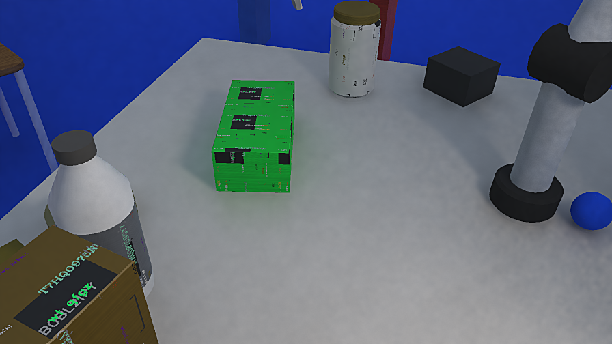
<question>How much more distant than the bottle located at x=97, y=202 is the surface at x=251, y=86?
1) 30cm 2) 116cm 3) 59cm</question>
<answer>1</answer>
<question>How much more distant than the box located at x=255, y=138 is the surface at x=460, y=121?
1) 5cm 2) 9cm 3) 15cm</question>
<answer>3</answer>
<question>How much more distant than the ball located at x=591, y=211 is the surface at x=64, y=125?
1) 79cm 2) 158cm</question>
<answer>2</answer>
